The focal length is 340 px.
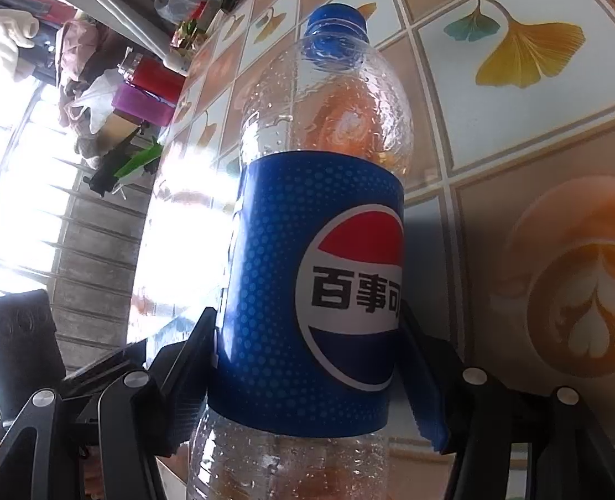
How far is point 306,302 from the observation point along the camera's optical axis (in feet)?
0.292

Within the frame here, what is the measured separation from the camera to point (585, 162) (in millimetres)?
83

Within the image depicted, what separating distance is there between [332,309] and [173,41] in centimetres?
102.0

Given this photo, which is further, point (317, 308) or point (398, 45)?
point (398, 45)

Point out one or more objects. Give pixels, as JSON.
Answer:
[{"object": "empty clear plastic bottle", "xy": [312, 284]}]

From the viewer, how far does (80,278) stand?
152.8 cm

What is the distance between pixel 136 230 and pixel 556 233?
1992mm

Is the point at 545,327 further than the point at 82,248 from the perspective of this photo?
No

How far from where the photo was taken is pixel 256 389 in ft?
0.277

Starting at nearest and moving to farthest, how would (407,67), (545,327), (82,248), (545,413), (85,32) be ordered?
1. (545,413)
2. (545,327)
3. (407,67)
4. (85,32)
5. (82,248)

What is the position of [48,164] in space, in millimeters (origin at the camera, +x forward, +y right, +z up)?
(1414, -1411, 440)

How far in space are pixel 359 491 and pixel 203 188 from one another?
280mm

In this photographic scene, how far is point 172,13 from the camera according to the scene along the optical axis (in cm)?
80.1

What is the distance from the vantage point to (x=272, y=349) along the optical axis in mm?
87

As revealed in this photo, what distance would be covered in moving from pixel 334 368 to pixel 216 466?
4.6 centimetres

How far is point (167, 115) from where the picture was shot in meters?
0.813

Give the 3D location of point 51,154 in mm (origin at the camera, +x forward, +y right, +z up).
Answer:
(1425, -1405, 499)

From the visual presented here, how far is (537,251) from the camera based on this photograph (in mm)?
94
